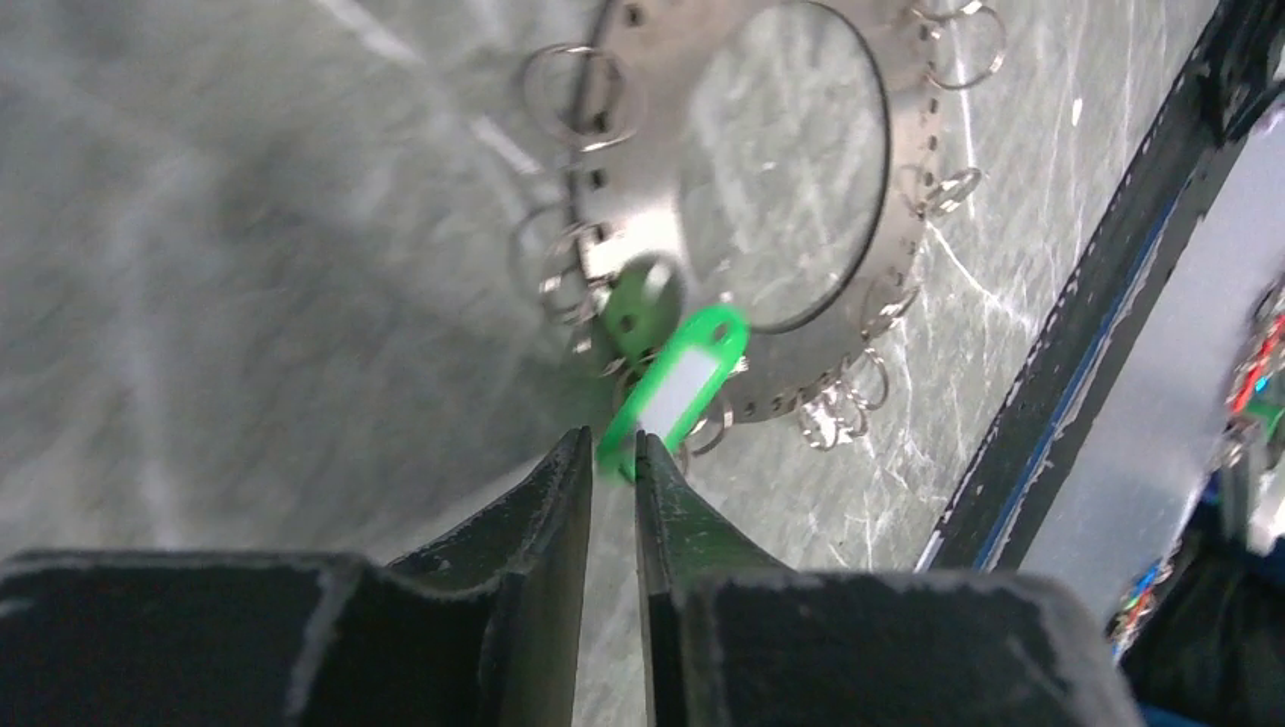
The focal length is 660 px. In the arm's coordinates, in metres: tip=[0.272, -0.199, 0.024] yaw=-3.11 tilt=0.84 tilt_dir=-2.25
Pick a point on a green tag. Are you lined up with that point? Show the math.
Green tag: pixel (688, 371)
Where the gripper would land if lowered vertically: (608, 440)
Gap right in the picture ≈ 0.014 m
Gap up in the picture ≈ 0.018 m
Picture right, in the arm's axes = (cos(yaw), sin(yaw)) = (cos(-3.11), sin(-3.11)) = (-1.000, -0.032)
Picture up, in the arm's axes = (-sin(yaw), cos(yaw)) = (0.032, -1.000)
Move = gap right * picture right + gap up * picture up = 0.014 * (-1.000, -0.032) + 0.018 * (0.032, -1.000) = (-0.013, -0.018) m
Goal = tip + move = (0.272, -0.199) + (-0.013, -0.018) = (0.259, -0.217) m
Length of the move = sqrt((-0.013)^2 + (-0.018)^2) = 0.022 m
Lined up (within 0.02 m)? 0.022 >= 0.02, so no
